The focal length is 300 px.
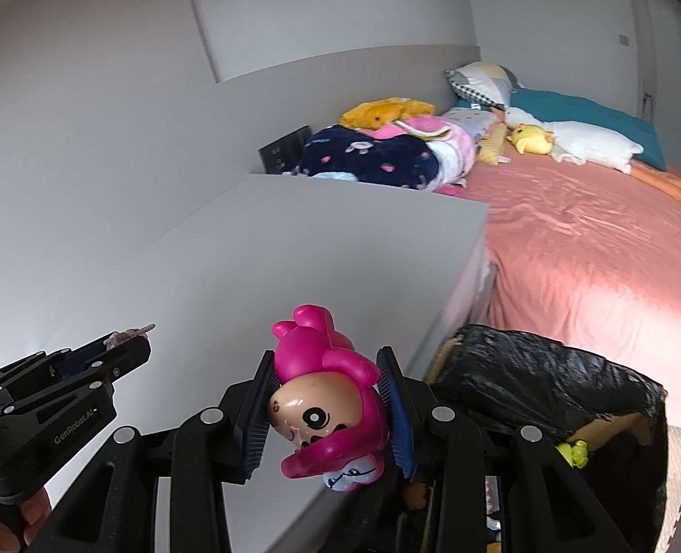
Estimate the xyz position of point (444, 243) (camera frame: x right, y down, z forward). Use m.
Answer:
(0.114, -0.036, 0.315)

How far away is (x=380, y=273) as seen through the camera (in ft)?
0.984

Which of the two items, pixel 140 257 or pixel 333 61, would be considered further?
pixel 333 61

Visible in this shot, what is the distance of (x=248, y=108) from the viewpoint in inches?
22.00

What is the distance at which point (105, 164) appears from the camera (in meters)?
0.362

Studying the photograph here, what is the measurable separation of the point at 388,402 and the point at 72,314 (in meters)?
0.555

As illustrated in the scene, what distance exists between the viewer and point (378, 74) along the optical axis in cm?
87.8

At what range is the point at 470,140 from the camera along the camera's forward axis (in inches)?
34.63

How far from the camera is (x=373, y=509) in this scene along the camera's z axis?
0.208 metres

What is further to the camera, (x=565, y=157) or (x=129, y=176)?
(x=565, y=157)

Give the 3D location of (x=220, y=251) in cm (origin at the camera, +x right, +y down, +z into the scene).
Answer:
(-16.6, -3.5, 39.4)

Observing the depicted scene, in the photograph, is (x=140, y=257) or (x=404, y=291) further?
(x=140, y=257)

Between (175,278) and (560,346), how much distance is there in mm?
503

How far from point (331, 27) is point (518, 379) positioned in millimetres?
941

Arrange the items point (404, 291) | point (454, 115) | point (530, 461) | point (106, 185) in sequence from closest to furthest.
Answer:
1. point (530, 461)
2. point (404, 291)
3. point (106, 185)
4. point (454, 115)

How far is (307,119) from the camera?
0.701 m

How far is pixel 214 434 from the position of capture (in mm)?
66

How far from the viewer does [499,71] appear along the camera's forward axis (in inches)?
53.41

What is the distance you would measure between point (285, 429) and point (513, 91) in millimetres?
2036

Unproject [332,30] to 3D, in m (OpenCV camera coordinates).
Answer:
(-0.015, -0.712, 0.656)

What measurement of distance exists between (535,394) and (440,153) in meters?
0.647

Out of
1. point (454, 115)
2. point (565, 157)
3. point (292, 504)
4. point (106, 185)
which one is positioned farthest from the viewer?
point (454, 115)

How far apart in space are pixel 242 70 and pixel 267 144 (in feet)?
0.616
